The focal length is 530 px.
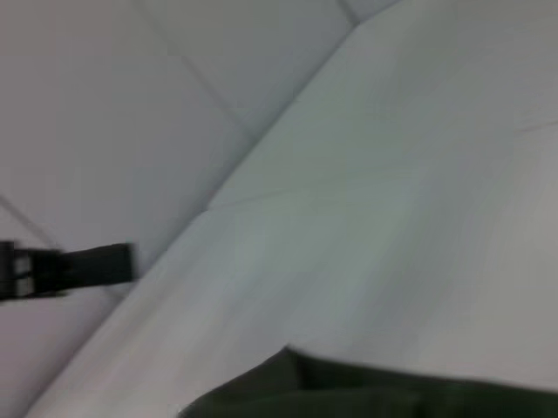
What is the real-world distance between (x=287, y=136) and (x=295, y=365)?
0.557 meters

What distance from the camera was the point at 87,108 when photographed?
802mm

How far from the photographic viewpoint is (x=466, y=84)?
1.844 feet

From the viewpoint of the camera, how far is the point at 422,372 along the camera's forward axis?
30.0cm

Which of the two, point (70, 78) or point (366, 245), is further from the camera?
point (70, 78)

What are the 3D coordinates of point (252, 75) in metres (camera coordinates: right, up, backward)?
(-0.059, 0.253, -0.979)

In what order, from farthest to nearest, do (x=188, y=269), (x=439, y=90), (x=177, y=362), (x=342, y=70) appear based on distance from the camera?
(x=342, y=70), (x=188, y=269), (x=439, y=90), (x=177, y=362)

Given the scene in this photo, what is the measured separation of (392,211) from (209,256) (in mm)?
301

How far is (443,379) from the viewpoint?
0.915 ft

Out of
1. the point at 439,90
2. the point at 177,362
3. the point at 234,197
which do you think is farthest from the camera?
the point at 234,197

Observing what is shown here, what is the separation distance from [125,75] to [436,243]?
62.8cm

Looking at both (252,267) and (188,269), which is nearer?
(252,267)

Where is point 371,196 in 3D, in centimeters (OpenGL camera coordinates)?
(8.4, 1.5, -50.6)

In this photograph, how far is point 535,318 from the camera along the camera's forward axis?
277mm

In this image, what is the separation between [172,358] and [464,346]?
12.86 inches

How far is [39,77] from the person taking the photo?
0.764m

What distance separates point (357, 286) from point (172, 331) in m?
0.262

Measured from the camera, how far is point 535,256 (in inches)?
12.20

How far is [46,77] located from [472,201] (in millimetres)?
639

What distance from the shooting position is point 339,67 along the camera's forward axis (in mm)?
984

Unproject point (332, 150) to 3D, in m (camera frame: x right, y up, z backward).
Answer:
(0.062, 0.079, -0.678)

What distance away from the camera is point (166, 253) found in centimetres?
83.4

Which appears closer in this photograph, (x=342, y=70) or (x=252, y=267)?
(x=252, y=267)
